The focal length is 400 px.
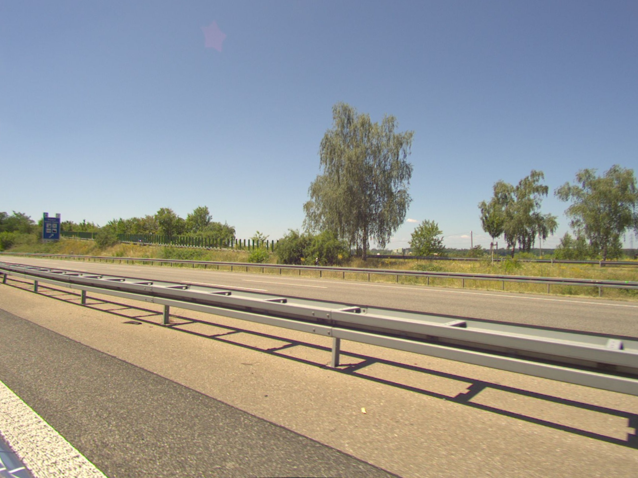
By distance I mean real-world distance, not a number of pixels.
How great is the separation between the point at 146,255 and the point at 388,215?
35.4m

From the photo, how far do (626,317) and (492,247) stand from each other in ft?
74.4

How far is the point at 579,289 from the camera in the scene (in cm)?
2060

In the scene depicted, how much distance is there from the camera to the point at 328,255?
3403 centimetres

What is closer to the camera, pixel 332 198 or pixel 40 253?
pixel 332 198

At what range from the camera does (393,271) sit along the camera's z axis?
29537 mm

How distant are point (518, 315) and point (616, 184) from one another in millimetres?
39700

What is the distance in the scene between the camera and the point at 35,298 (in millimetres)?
10927

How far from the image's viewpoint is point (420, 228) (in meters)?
44.0

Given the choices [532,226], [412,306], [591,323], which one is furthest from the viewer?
[532,226]

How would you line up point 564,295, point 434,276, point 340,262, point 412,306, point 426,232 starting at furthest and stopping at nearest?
point 426,232 → point 340,262 → point 434,276 → point 564,295 → point 412,306

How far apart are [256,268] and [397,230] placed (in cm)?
1244

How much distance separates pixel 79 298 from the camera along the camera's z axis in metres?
11.4

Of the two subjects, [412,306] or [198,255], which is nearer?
[412,306]

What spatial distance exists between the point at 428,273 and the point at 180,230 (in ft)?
161

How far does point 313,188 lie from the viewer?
145 feet

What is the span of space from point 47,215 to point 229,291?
8067cm

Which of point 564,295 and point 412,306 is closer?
point 412,306

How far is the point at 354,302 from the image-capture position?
1253 centimetres

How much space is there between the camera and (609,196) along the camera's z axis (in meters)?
39.7

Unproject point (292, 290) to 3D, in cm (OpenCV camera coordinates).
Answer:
(-113, 209, 1644)

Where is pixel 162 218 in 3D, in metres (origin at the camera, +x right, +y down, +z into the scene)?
(-26.30, -3.29, 65.80)

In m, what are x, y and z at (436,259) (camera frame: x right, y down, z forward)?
(10.26, 1.70, 35.38)
